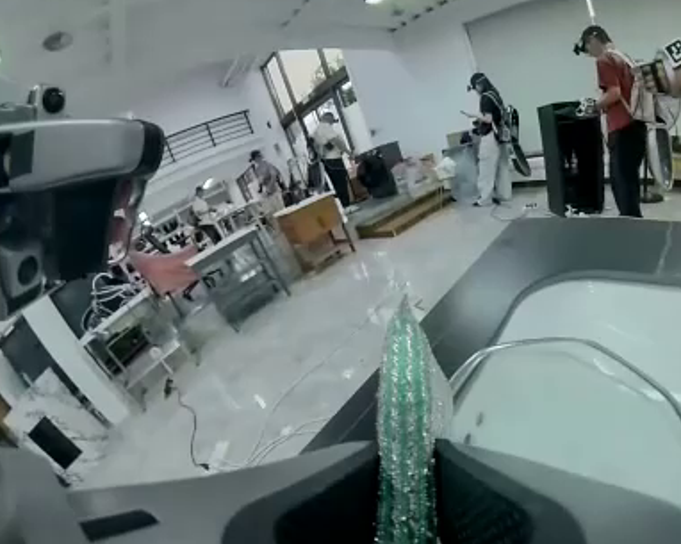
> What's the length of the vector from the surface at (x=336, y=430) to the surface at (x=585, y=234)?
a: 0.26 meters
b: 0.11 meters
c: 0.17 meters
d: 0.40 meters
d
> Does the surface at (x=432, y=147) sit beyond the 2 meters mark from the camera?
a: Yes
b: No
a
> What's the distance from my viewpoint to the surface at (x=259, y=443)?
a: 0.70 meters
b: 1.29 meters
b
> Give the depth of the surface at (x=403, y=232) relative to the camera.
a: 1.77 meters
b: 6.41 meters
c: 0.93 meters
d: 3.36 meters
d
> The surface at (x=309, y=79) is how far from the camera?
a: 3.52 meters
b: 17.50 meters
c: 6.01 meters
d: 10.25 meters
c
